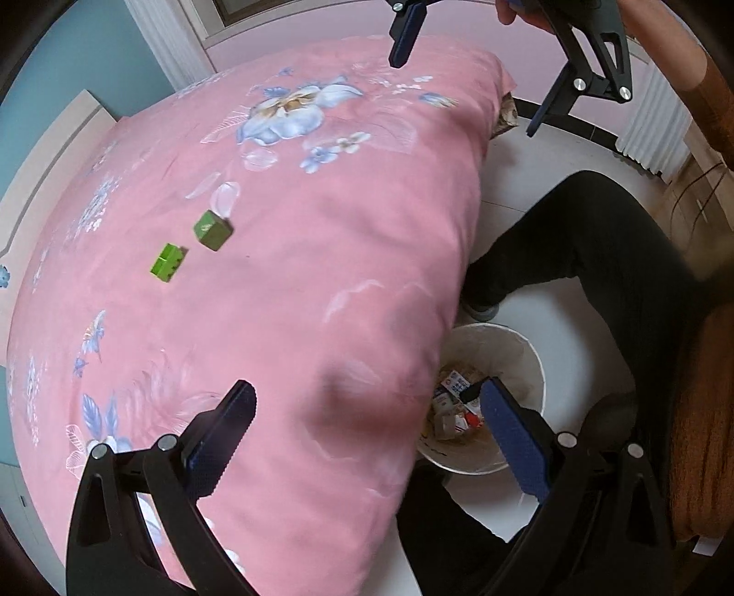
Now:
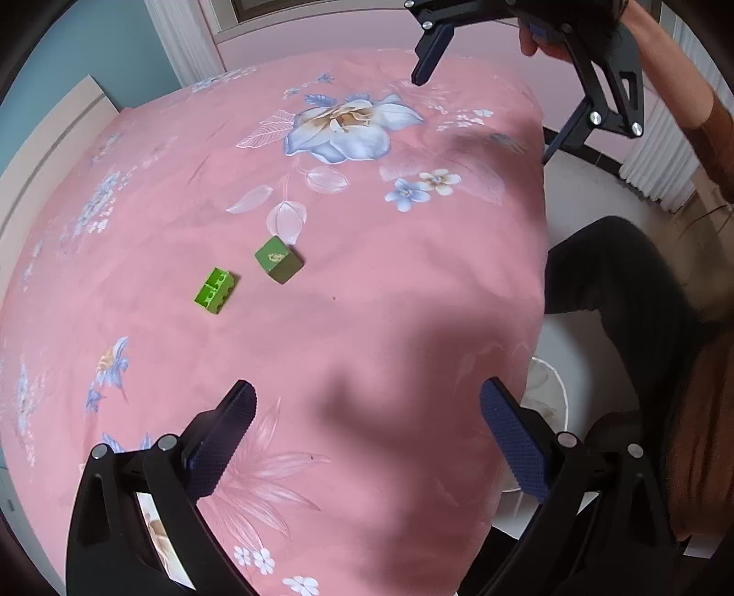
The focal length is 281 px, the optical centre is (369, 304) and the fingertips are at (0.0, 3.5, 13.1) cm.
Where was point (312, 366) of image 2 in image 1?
[224, 317]
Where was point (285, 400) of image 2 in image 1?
[199, 346]
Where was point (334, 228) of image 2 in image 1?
[258, 198]
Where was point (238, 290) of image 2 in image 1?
[185, 261]
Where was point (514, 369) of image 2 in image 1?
[406, 312]
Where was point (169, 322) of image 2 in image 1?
[135, 293]
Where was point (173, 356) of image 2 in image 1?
[135, 321]
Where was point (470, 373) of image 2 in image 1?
[342, 311]
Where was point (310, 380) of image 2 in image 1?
[221, 328]
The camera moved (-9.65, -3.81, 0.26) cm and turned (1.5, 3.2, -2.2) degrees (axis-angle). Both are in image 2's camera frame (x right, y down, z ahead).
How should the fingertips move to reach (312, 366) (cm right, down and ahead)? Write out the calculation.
Same point in image 1: (224, 317)
Lens distortion: too large to triangulate
Depth ≈ 20.9 cm
Right of the camera ≈ -4.4 cm
Down from the camera ≈ 4.8 cm
From the fingertips = (right, down, depth) − fingertips = (-4.4, 4.8, 20.9) − (0.0, 3.5, 13.1) = (-4.4, 1.3, 7.8) cm
Would closing now pinch that exact spot? no
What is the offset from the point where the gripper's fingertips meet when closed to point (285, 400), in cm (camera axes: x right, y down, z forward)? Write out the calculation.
Same point in image 1: (199, 346)
Lens distortion: too large to triangulate
Depth ≈ 20.1 cm
Right of the camera ≈ -6.5 cm
Down from the camera ≈ 7.4 cm
From the fingertips = (right, down, depth) − fingertips = (-6.5, 7.4, 20.1) − (0.0, 3.5, 13.1) = (-6.5, 3.9, 7.0) cm
Would closing now pinch that exact spot? no
